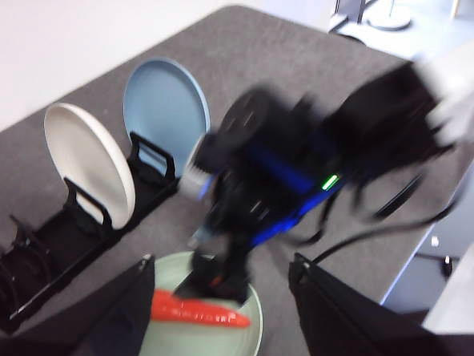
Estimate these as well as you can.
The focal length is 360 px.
Horizontally, the green plate at pixel (181, 353) falls on this side of the gripper in the photo: left
Direction to move the gripper sideways, toward the carrot at pixel (168, 308): left.
